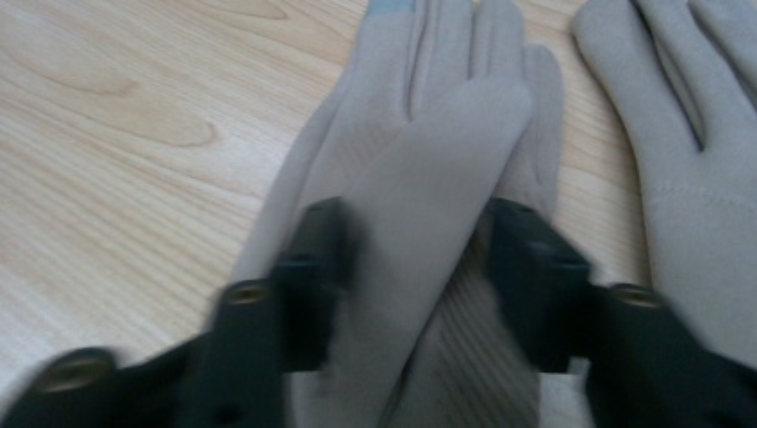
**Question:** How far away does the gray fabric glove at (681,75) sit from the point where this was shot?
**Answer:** approximately 5 inches

